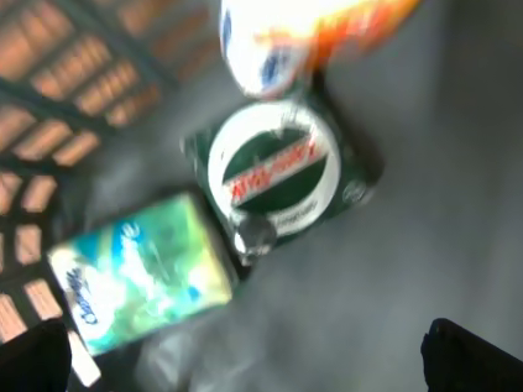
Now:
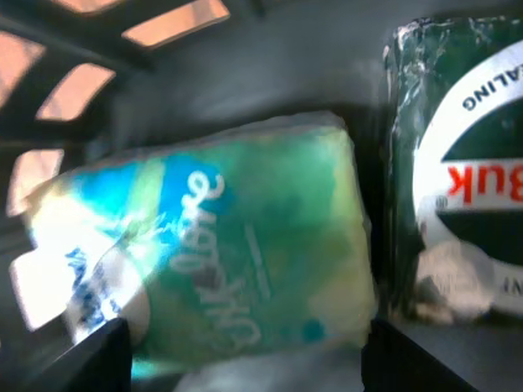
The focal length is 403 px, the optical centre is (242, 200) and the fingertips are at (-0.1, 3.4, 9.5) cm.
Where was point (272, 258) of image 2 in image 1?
[167, 258]
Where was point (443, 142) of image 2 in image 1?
[219, 176]
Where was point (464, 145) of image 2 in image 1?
[227, 174]
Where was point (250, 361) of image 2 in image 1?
[179, 324]
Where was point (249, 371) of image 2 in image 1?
[180, 328]
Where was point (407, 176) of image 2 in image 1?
[212, 196]
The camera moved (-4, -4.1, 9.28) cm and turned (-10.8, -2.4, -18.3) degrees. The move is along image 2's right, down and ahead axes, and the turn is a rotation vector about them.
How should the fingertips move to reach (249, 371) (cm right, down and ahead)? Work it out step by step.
Same point in image 1: (180, 328)
Lens distortion: small
Corrected for the turn = (180, 328) rotated by (10.8, 2.4, 18.3) degrees = (175, 227)
Disparity in y = 227 - 371 = -144 px
Pixels from centre = 227 - 200 = 27 px
Depth = (focal length * move down - pixels from centre * move ahead) / disparity = (403 * (-4.1) - 27 * 9.28) / (-144) = (-1652.3 - 250.56) / (-144) = -1902.86 / (-144) = 13.2 cm
Right of the camera = (x - centre x) * depth / focal length = (249 - 242) * 13.2 / 403 = 0.2 cm
Down from the camera = (y - centre y) * depth / focal length = (371 - 200) * 13.2 / 403 = 5.6 cm
From the fingertips = (right, down, depth) - fingertips = (0.2, 5.6, 13.2) - (-0.1, 3.4, 9.5) = (0.3, 2.2, 3.7) cm
Would the fingertips close on that exact spot? no
